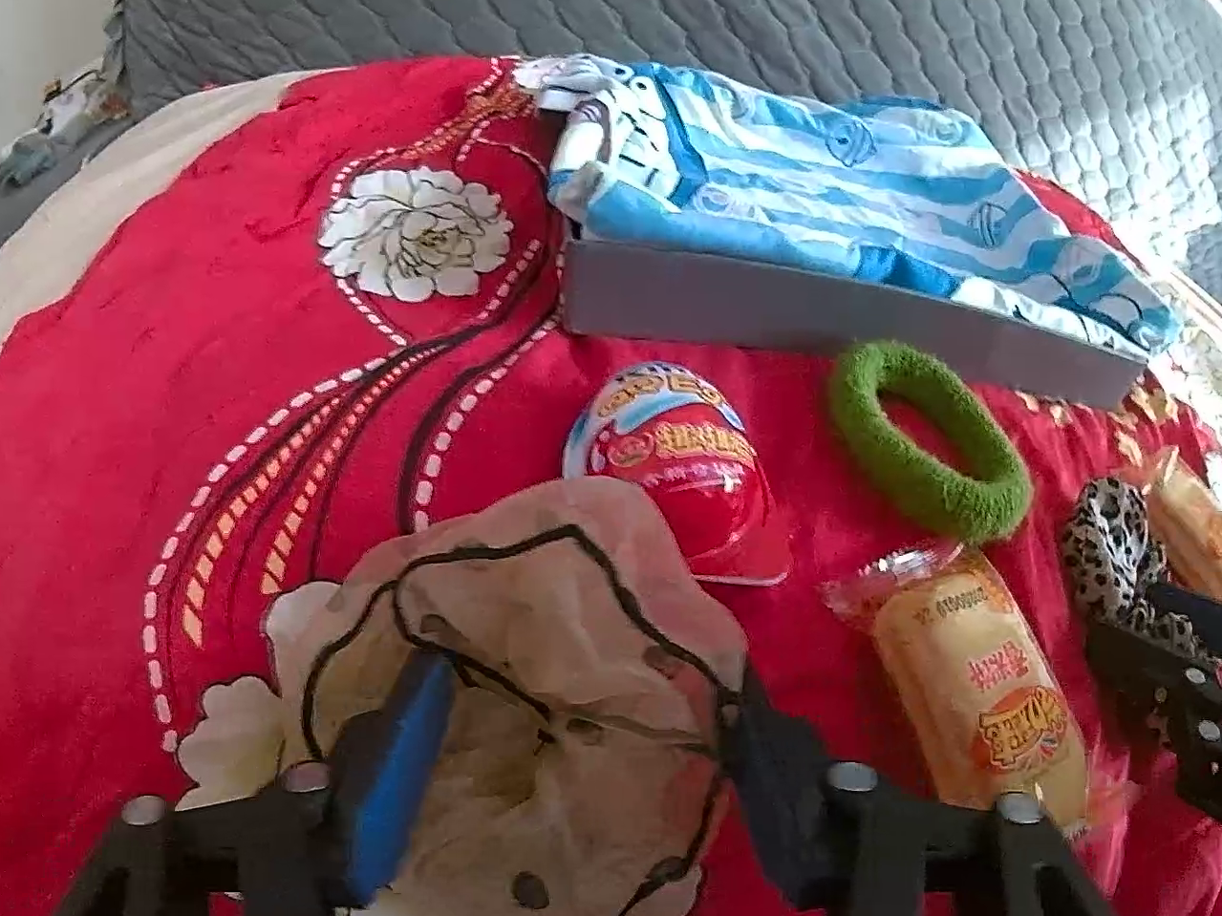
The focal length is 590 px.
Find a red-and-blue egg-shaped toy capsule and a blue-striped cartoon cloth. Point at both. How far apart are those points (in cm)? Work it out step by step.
Red-and-blue egg-shaped toy capsule: pixel (682, 466), depth ~ 13.3 cm
Blue-striped cartoon cloth: pixel (835, 180), depth ~ 31.0 cm
Difference across the image ~ 24.2 cm
Depth difference = 31.0 - 13.3 = 17.7 cm
Distance = sqrt(difference across the image**2 + depth difference**2) = sqrt(24.2**2 + 17.7**2) = 30.0 cm
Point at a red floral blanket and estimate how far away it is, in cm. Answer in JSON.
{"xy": [118, 428], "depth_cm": 14.4}
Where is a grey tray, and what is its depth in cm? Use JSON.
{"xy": [787, 313], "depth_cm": 19.6}
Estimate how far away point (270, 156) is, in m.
0.242
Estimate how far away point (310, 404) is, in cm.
16.2
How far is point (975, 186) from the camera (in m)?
0.304
